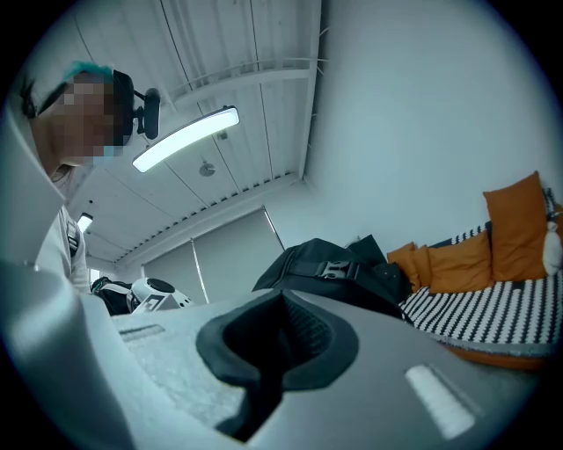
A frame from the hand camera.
What's the z-distance of the spot at pixel (x=168, y=228) from the camera (meters)? Leave out the unit. Answer: 2.67
Guess how far the spot at pixel (x=357, y=172) is from the lens. Use meters. Leave out the unit. Answer: 1.61
Let me know how far beyond the spot at pixel (x=285, y=140) the spot at pixel (x=250, y=262) sits along the viewing direction. Use meters. Leave out the unit. Answer: 0.43
Find the depth of the spot at pixel (x=345, y=123). Use meters. Leave out the unit. Answer: 1.38
Tell me how far into the scene the spot at pixel (x=309, y=147) sits, measured from the camera. Use meters. Leave out the unit. Answer: 2.41
